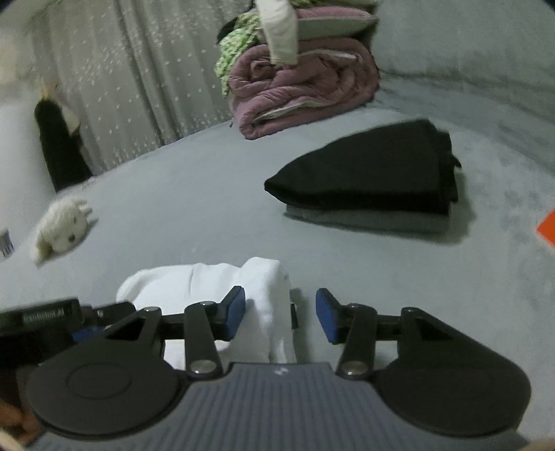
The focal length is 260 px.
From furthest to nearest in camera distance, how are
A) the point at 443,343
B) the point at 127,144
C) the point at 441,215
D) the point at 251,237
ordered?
the point at 127,144, the point at 251,237, the point at 441,215, the point at 443,343

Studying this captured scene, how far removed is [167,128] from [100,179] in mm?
1043

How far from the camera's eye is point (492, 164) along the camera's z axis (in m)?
0.28

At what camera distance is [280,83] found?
71.1cm

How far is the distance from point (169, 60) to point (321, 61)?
69.37 inches

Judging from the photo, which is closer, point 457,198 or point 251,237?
point 457,198

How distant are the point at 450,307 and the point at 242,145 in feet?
2.24

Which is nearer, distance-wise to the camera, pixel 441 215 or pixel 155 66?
pixel 441 215

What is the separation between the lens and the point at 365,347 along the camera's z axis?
6.5 cm

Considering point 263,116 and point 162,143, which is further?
point 162,143

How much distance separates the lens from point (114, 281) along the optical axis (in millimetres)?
309

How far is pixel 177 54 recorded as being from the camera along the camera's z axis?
1704mm

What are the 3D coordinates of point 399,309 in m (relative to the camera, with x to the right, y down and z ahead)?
(0.091, 0.060, 0.176)

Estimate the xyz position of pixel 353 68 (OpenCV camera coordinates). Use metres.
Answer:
(0.241, -0.533, 0.707)

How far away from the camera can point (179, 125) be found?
6.642 ft

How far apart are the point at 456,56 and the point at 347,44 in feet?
1.35

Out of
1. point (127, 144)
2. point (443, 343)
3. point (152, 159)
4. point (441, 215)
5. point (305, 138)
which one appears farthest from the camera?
point (127, 144)

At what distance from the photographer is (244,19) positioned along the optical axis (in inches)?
29.22

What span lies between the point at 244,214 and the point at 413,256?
0.765 ft

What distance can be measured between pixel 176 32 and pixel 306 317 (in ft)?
7.98

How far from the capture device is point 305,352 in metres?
0.17

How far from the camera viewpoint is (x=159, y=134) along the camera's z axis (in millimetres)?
2034

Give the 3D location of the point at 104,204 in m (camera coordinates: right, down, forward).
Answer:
(-0.561, -0.084, 0.684)
